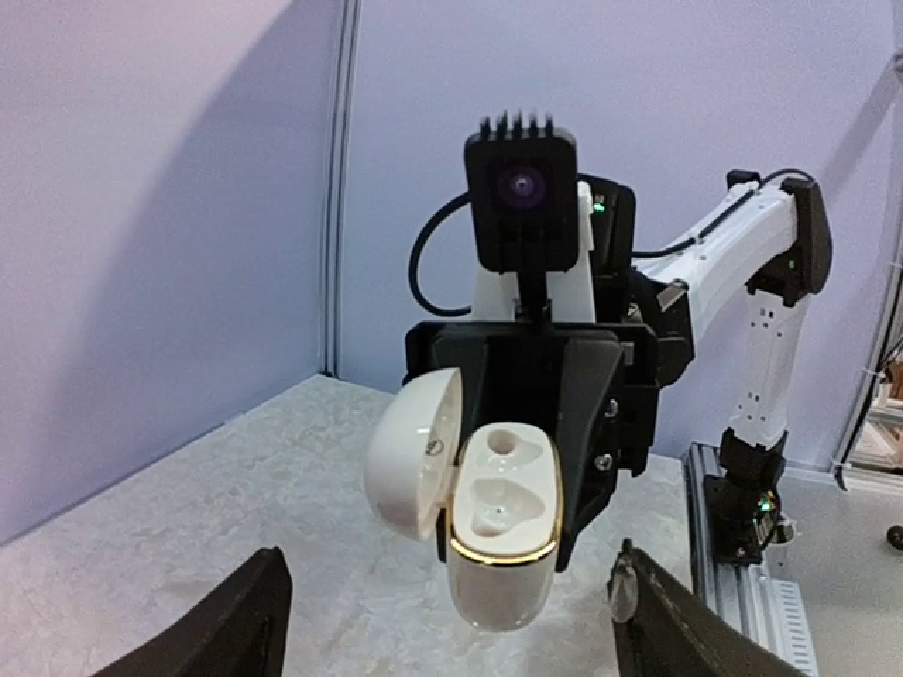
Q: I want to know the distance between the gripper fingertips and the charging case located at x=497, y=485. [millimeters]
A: The separation between the fingertips and the charging case located at x=497, y=485 measures 23 millimeters.
